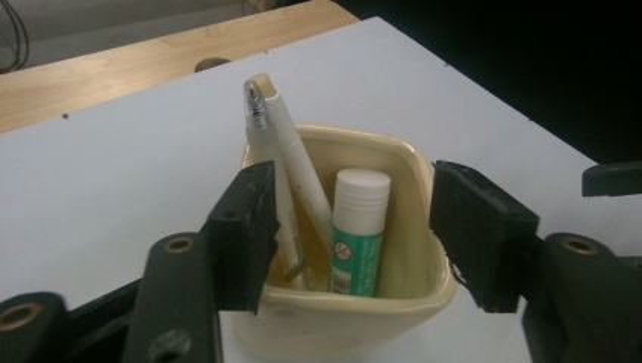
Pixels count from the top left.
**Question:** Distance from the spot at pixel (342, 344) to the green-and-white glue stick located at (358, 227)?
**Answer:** Just about 5.0 cm.

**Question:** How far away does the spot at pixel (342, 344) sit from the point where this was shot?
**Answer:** 13.8 cm.

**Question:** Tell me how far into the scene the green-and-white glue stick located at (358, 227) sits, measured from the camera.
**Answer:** Looks like 15.2 cm.

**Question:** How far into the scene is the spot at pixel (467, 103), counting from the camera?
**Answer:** Close to 38.1 cm.

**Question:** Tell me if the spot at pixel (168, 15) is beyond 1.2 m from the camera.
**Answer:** Yes

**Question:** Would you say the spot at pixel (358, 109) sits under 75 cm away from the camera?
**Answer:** Yes

